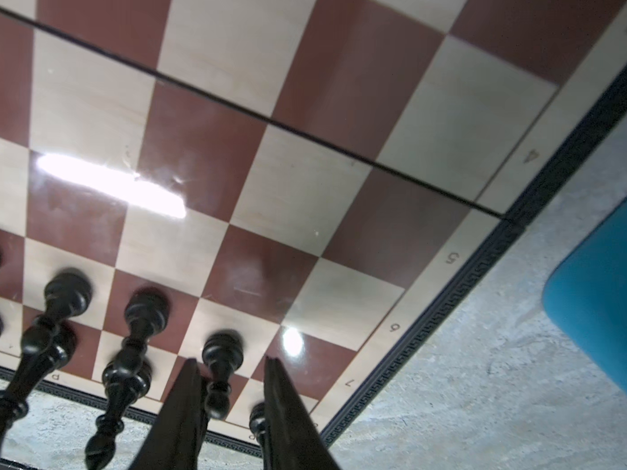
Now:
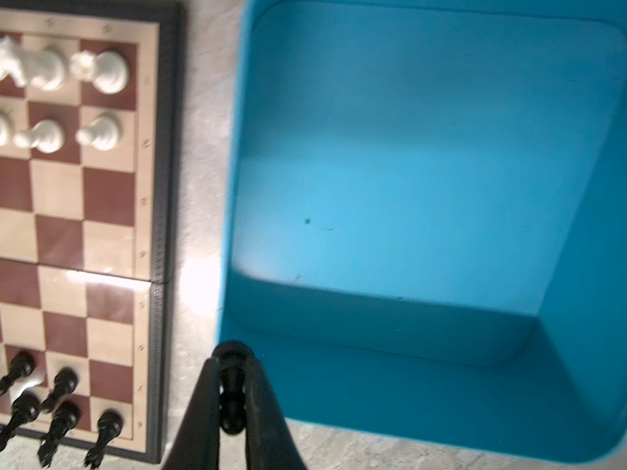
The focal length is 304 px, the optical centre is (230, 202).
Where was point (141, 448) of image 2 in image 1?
hidden
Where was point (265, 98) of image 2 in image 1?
out of view
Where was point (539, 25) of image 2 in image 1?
out of view
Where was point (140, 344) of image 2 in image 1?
[395, 322]
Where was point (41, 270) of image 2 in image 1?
[270, 138]
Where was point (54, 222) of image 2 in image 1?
[368, 22]
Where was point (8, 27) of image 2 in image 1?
out of view
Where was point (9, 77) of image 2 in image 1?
out of view
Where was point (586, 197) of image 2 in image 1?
out of view
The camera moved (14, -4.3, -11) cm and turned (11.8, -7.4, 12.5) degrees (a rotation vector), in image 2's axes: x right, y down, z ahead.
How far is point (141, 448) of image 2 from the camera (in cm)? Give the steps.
Same point in image 1: hidden, so can't triangulate
Estimated depth ≈ 22.3 cm
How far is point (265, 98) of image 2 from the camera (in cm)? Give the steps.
Same point in image 1: out of view, so can't triangulate
Estimated depth ≈ 16.3 cm
